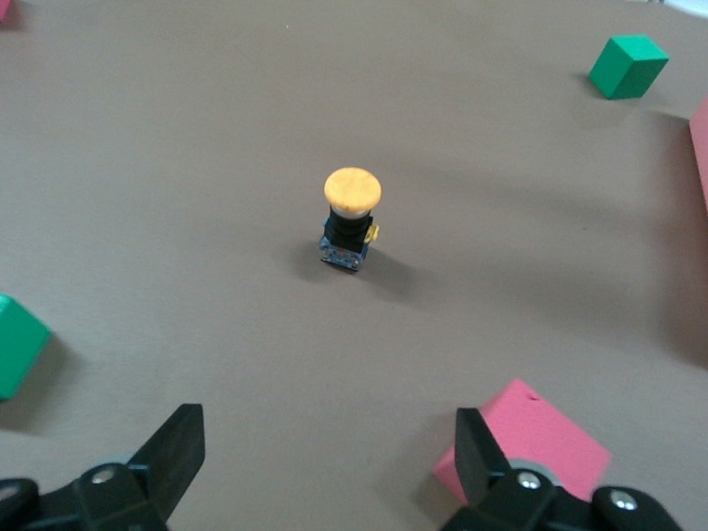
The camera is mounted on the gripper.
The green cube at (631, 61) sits 467 millimeters from the camera.
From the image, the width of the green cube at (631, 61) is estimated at 67 millimeters.
